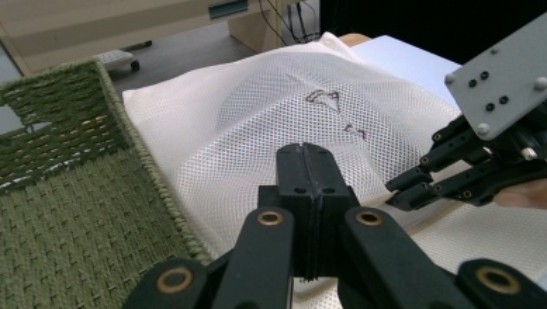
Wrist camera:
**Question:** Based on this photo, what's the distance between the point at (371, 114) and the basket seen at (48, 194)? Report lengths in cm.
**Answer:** 36.1 centimetres

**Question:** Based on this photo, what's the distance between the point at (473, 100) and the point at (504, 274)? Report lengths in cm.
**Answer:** 16.8 centimetres

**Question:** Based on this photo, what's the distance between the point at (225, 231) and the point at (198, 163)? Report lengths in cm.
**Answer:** 8.3 centimetres

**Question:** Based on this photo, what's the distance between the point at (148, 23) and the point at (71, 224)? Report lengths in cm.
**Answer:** 123.9 centimetres

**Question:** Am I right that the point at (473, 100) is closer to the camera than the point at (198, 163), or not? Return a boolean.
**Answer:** true

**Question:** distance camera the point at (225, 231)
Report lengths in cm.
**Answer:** 24.1 centimetres

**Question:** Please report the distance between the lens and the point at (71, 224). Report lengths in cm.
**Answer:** 29.8 centimetres

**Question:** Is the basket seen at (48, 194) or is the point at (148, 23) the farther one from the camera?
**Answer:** the point at (148, 23)

